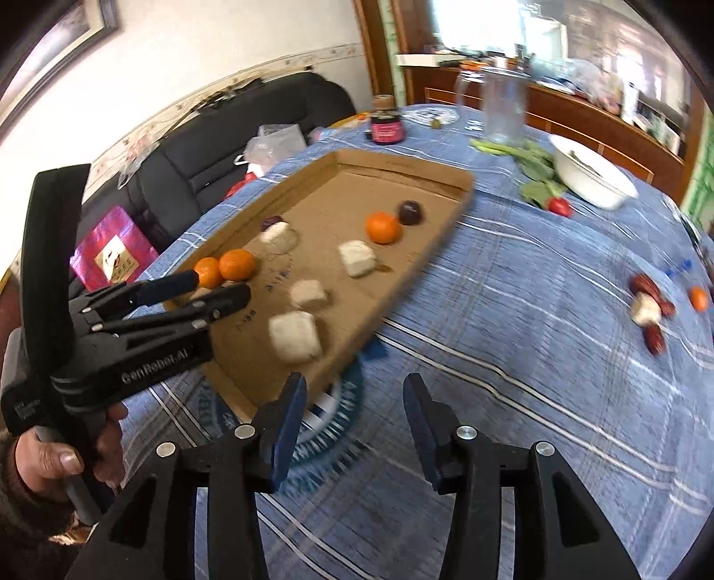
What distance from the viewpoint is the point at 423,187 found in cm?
29.9

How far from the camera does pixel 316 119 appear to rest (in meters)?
1.04

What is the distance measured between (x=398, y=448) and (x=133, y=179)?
121.7 centimetres

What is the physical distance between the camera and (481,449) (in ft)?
0.21

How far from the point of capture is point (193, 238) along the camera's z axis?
1.064ft

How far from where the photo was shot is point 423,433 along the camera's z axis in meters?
0.08

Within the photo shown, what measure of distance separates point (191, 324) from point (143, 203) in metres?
1.09

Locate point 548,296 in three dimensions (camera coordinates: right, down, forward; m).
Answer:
(0.168, -0.009, 0.191)

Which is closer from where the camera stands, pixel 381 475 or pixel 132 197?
pixel 381 475

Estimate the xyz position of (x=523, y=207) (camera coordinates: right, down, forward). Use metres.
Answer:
(0.193, -0.113, 0.250)

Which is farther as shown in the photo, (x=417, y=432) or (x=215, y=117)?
(x=215, y=117)

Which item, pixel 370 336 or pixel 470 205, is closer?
pixel 370 336

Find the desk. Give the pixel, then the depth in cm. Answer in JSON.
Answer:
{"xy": [535, 290], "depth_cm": 19.7}

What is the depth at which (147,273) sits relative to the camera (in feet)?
0.99

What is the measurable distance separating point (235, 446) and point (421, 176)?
321 mm

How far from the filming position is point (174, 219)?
34.87 inches

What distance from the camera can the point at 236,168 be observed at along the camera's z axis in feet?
3.11

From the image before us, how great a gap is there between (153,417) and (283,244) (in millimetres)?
212
